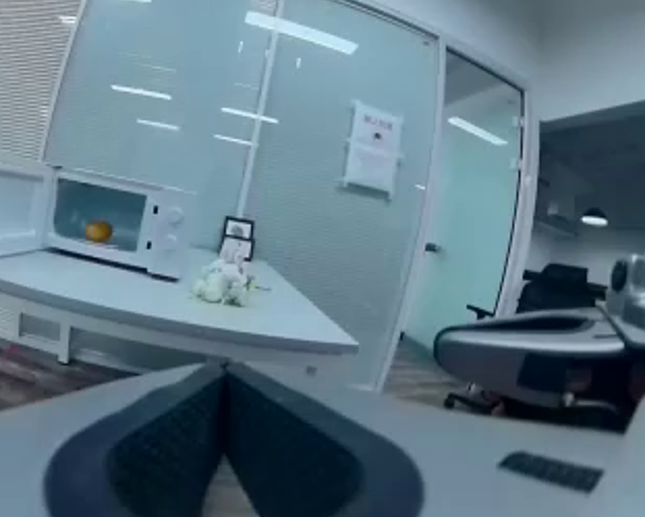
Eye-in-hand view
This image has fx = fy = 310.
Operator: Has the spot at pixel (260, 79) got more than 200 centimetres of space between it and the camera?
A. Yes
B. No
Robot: B.
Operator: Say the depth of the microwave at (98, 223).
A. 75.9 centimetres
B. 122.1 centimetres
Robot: A.
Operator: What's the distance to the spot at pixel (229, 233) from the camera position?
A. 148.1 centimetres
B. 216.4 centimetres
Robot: A.
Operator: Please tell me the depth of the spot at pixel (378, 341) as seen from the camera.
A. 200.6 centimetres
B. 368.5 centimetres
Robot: A.
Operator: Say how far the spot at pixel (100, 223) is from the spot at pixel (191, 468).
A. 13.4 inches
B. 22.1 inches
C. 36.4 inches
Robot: C.
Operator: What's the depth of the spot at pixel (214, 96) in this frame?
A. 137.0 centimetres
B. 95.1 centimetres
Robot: A.
